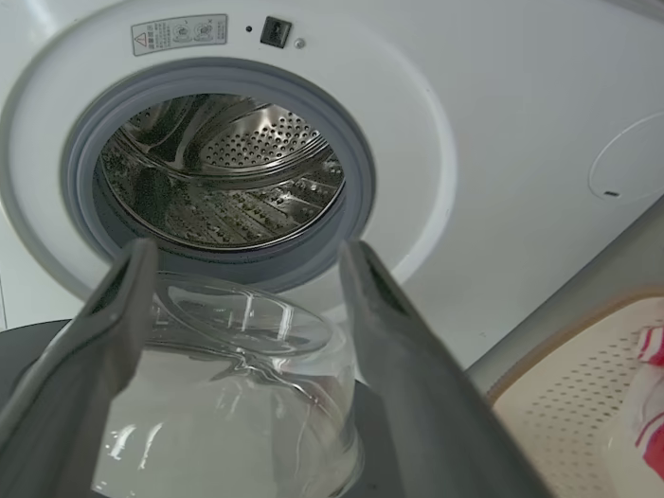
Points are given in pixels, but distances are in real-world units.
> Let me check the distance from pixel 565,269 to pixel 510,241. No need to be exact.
11cm.
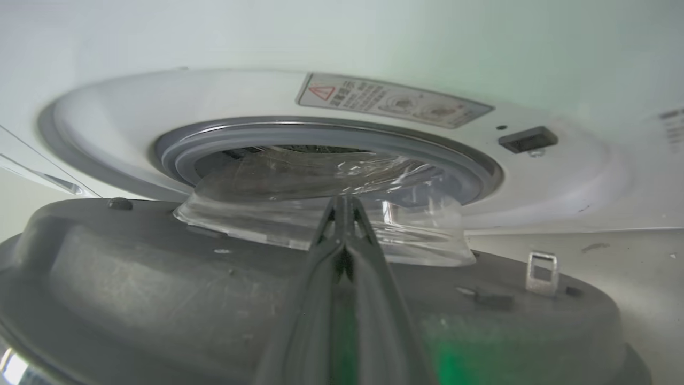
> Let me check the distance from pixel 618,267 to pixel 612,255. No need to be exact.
2cm.
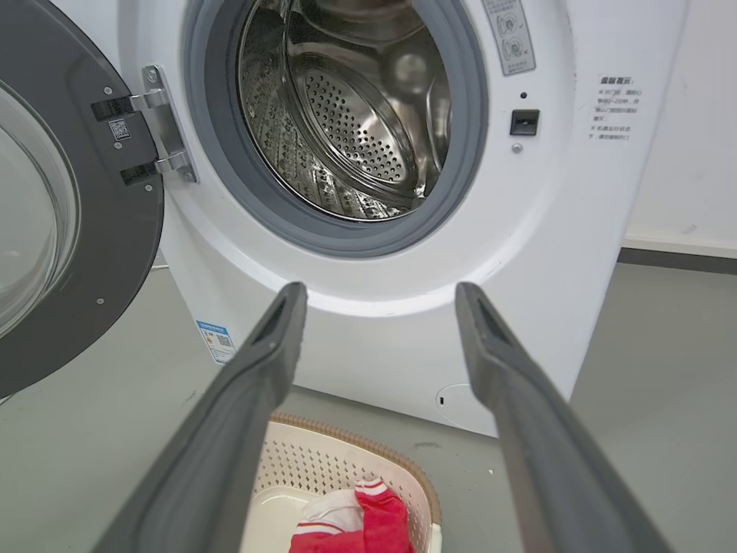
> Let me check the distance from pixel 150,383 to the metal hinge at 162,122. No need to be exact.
55cm.
